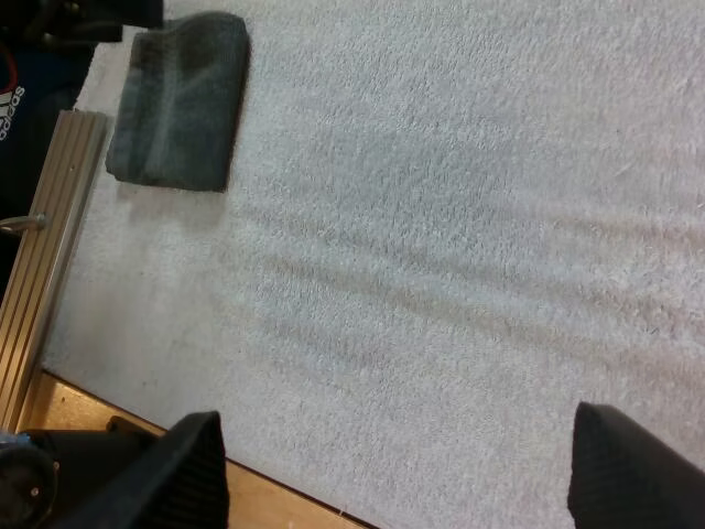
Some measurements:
Question: Estimate the camera's range to the spot at [513, 93]. Measure in cm.
Answer: 43.1 centimeters

Question: Quick one: the spot at [71, 420] nearer the lens than the spot at [379, 266]?
Answer: no

Question: Which is closer: the spot at [605, 107], the spot at [345, 387]?
Answer: the spot at [605, 107]

Question: Give me the range from the camera to the spot at [333, 270]. Measure in cm.
Answer: 48.6 centimeters

Question: Taking depth into account, what's the distance between the spot at [513, 93] and the spot at [379, 266], in cm?
Answer: 14.3 centimeters

Question: Any idea how far the spot at [345, 387] is from the spot at [605, 107], in cm?
Answer: 24.2 centimeters

Question: Estimate, in the real 3D scene, the distance from the spot at [71, 420] to the spot at [105, 238]. Measure in cm.
Answer: 17.2 centimeters

Question: Work out how far the spot at [105, 238] is from the camera's viewpoint. Measure in cm.
Answer: 65.2 centimeters

